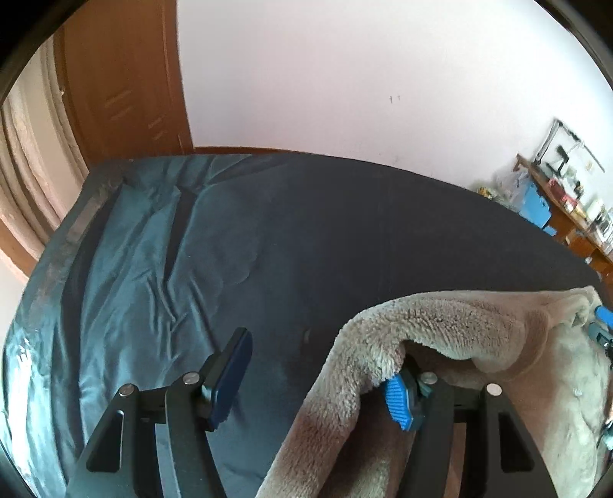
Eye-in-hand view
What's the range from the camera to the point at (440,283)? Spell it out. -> Twenty centimetres.
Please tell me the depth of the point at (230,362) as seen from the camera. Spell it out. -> Eight centimetres.
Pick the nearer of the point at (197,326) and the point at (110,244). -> The point at (197,326).
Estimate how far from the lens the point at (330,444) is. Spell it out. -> Seven centimetres.
